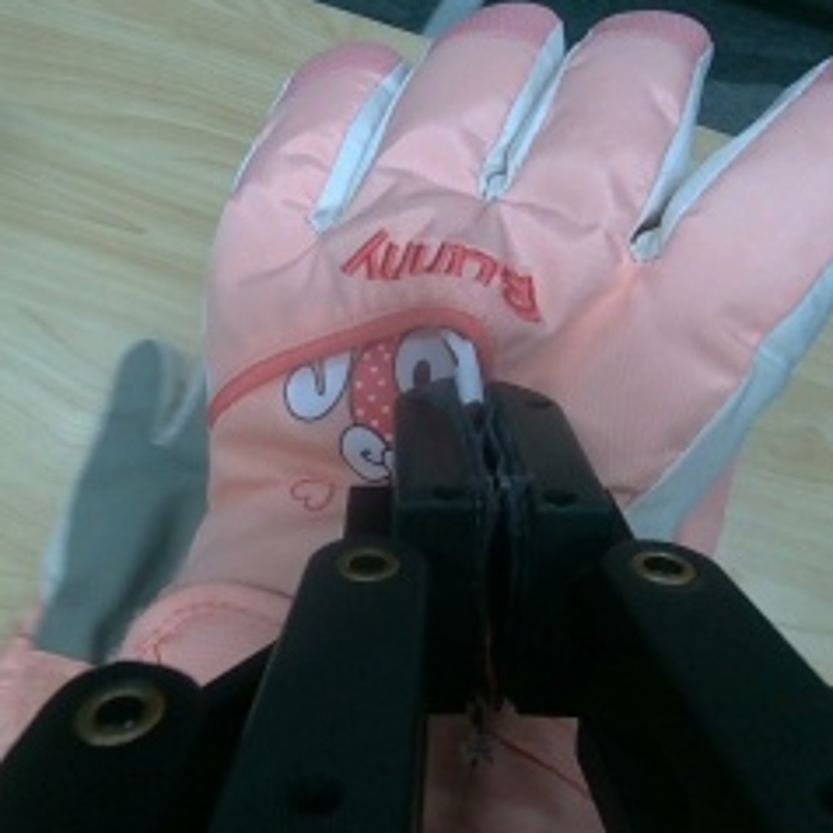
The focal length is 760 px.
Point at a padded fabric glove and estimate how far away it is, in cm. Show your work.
Pixel: (481, 232)
Endpoints: (211, 296), (754, 417)
Size in pixels = √((754 − 211)² + (417 − 296)²) = 556 px
Real size ≈ 10.6 cm
Distance from the camera = focal length × real size ÷ size in pixels = 760 × 10.6 ÷ 556 = 14.5 cm
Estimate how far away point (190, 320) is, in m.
0.32
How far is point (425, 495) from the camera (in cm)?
8.1
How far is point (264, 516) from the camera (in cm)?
13.1
